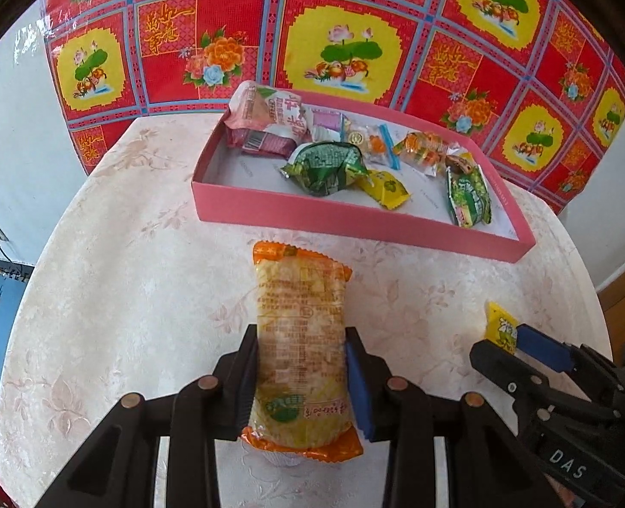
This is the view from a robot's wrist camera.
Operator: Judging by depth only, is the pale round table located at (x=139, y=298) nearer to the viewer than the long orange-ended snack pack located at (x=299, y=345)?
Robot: nope
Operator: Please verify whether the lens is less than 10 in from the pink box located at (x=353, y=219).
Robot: yep
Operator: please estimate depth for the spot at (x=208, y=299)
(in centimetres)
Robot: 13.2 cm
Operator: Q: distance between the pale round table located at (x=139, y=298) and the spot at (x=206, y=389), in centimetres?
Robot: 8.6 cm
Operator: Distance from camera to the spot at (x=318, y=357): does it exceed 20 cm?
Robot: nope
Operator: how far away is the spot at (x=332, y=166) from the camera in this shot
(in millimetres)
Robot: 164 mm
